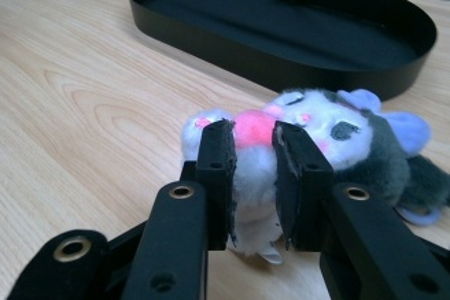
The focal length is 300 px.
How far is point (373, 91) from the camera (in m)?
0.202
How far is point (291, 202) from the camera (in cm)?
8.1
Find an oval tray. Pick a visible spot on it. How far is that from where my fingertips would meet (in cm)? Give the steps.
Where the fingertips would meet: pixel (250, 152), depth ≈ 11.2 cm
Oval tray: pixel (299, 29), depth ≈ 28.8 cm
Forward = object depth - fingertip depth = 28.8 - 11.2 = 17.6 cm
Right of the fingertips ≈ 6.1 cm
Down from the fingertips ≈ -10.9 cm
Straight-line distance = √(forward² + right² + down²) = √(17.6² + 6.1² + (-10.9)²) = 21.6 cm
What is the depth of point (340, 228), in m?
0.064
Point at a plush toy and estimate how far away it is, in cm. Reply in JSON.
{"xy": [369, 141], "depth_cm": 9.8}
